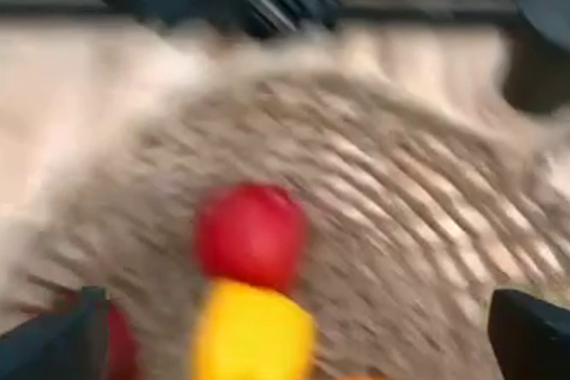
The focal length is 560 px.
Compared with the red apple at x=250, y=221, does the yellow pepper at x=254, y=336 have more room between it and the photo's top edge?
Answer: Yes.
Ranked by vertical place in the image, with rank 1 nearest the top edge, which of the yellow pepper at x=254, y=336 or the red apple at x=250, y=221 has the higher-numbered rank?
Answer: The yellow pepper.
